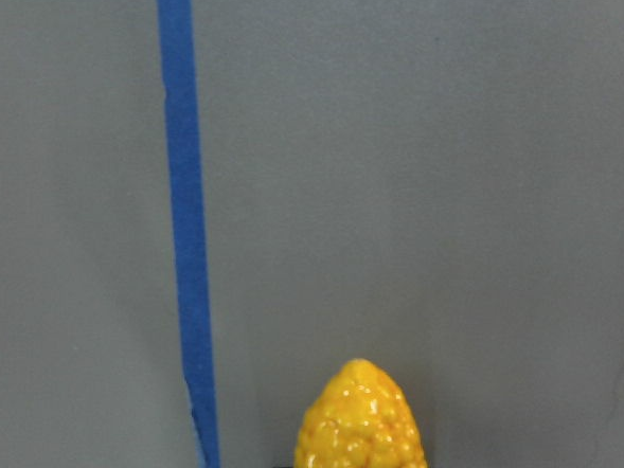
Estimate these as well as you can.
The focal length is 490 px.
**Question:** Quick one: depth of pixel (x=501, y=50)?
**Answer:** 5.5in

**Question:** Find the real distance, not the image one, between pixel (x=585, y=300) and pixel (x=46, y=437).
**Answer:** 7.2in

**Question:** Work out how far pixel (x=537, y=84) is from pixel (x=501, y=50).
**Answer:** 0.6in

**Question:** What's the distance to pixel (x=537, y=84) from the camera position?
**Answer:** 5.5in

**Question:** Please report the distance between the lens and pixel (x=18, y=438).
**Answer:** 6.7in

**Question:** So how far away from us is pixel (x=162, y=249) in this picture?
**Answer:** 6.1in

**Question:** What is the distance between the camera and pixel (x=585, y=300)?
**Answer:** 5.9in

